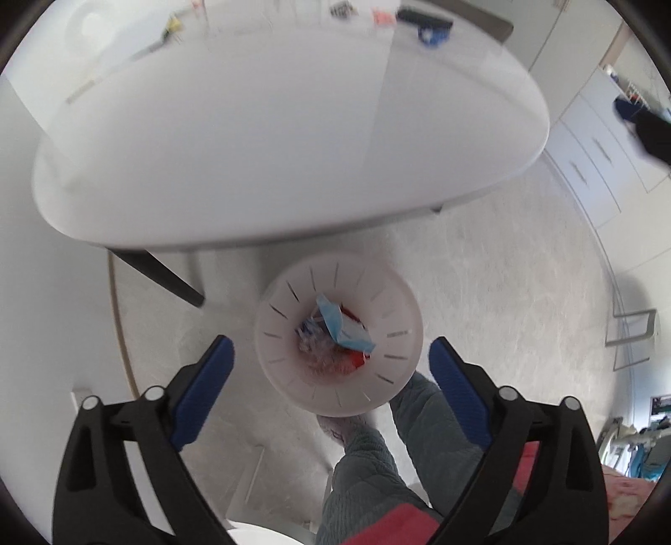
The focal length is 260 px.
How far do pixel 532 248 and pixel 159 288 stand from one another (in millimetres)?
1777

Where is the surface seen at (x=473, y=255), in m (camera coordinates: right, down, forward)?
(0.624, -0.079, 1.011)

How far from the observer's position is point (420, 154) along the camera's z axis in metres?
0.208

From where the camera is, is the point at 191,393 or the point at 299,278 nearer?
the point at 191,393

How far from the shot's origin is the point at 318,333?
1.924 ft

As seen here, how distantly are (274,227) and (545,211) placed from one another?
1680 millimetres

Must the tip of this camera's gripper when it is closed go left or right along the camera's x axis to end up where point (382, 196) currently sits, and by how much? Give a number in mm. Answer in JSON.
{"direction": "right", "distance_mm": 40}

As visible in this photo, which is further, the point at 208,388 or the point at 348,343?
the point at 348,343

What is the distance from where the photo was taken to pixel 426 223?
3.420 feet

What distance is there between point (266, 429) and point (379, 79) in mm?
1001

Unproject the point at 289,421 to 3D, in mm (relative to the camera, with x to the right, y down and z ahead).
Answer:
(-146, 522, 797)

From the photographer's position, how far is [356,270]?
1.507 feet

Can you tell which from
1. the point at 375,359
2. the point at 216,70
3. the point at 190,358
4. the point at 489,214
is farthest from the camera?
the point at 489,214

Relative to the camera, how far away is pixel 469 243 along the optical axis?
1.027 m

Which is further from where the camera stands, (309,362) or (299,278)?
(309,362)

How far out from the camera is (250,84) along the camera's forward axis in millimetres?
234

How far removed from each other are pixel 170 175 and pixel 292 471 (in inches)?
38.74

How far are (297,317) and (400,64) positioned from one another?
515 millimetres

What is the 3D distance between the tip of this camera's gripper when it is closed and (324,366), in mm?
474

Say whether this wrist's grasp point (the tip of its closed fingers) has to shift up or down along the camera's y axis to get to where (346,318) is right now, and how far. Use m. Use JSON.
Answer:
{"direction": "down", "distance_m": 0.060}

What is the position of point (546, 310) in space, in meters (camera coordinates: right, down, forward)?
(1.085, 0.187, 0.957)

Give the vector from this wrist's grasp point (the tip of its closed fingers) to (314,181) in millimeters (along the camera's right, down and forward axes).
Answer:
(-13, -106, 61)

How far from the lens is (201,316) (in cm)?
88.5

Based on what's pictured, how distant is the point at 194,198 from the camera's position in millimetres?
183

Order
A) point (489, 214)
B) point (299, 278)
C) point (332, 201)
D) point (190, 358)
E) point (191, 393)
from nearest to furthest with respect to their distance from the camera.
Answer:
point (191, 393) → point (332, 201) → point (299, 278) → point (190, 358) → point (489, 214)

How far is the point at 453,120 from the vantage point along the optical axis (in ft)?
0.754

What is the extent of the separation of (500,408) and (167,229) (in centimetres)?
22.9
